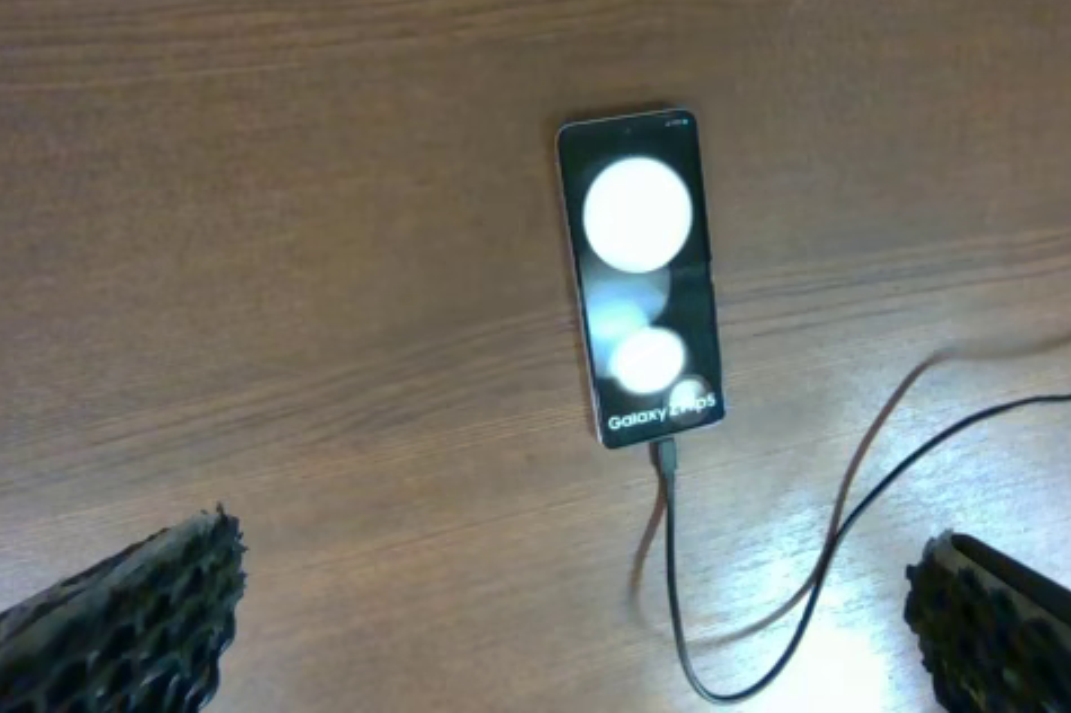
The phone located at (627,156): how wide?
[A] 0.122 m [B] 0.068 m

[B] 0.068 m

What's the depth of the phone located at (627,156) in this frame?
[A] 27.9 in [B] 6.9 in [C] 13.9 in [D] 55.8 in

[C] 13.9 in

